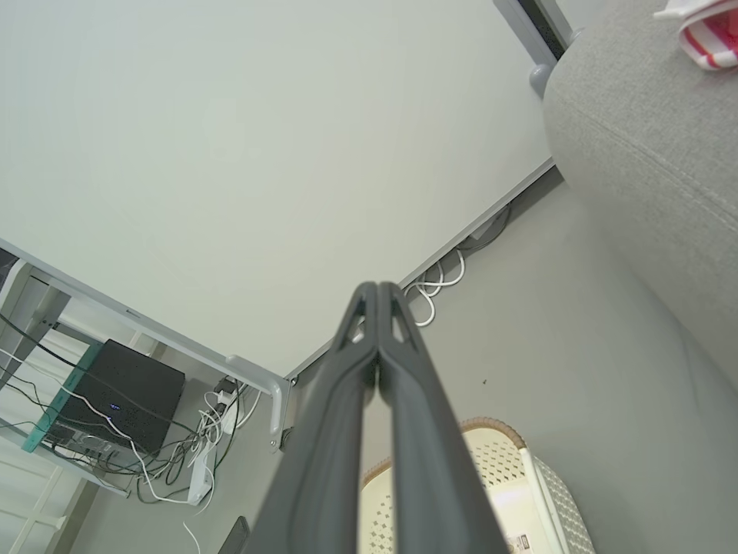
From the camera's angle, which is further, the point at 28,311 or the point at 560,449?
the point at 28,311

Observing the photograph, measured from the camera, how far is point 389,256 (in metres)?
0.83

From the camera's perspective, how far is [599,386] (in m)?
0.50

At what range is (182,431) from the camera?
5.594ft

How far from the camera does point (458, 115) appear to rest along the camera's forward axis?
26.05 inches

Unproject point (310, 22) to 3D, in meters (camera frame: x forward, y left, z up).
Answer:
(0.566, 0.090, 0.390)

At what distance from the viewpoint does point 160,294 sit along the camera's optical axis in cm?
86.0

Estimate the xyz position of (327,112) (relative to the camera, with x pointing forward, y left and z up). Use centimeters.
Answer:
(64.8, 7.2, 28.5)

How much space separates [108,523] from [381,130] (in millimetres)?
2265

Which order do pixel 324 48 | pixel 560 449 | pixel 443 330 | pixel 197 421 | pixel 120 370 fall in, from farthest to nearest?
pixel 120 370
pixel 197 421
pixel 443 330
pixel 324 48
pixel 560 449

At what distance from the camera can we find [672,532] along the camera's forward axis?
36.2cm

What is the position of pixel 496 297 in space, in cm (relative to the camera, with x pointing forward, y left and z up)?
(73.4, -25.2, -4.0)

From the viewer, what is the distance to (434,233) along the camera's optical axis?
808mm

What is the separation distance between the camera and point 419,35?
0.58 m

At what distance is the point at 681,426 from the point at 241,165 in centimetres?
76.1

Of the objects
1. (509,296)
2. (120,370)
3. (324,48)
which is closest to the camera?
(324,48)

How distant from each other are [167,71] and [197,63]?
0.169 ft

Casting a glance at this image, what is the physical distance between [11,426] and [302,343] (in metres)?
1.24

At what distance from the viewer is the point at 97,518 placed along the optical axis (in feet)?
6.58

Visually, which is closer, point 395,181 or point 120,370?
point 395,181

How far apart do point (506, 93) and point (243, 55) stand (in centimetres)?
44.6

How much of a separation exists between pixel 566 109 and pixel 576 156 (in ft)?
0.16

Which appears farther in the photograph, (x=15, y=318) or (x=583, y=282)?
(x=15, y=318)
